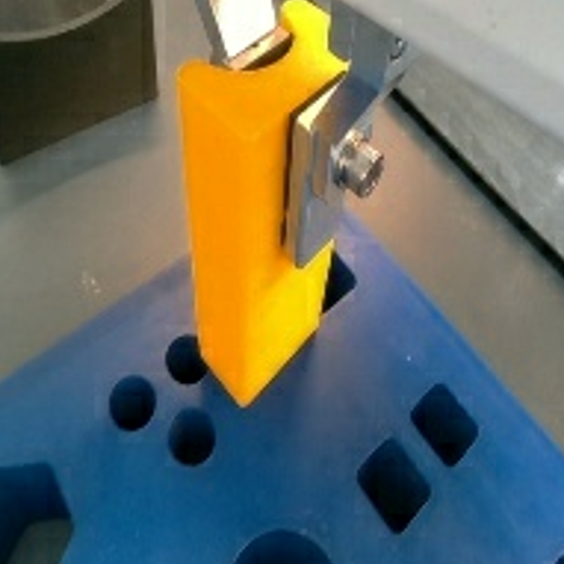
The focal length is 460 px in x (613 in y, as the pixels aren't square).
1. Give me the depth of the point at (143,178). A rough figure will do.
The point at (143,178) sits about 0.31 meters away.
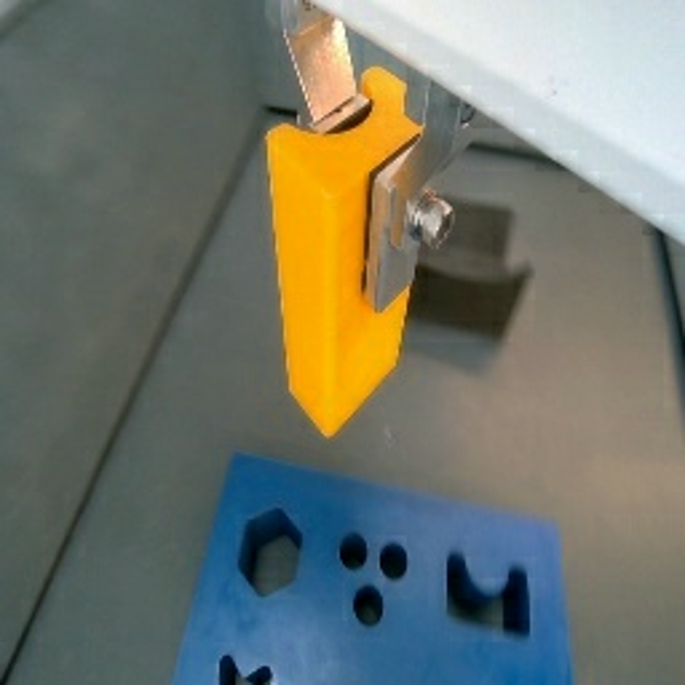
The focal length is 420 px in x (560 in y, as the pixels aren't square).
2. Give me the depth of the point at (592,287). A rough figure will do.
The point at (592,287) sits about 0.43 meters away.
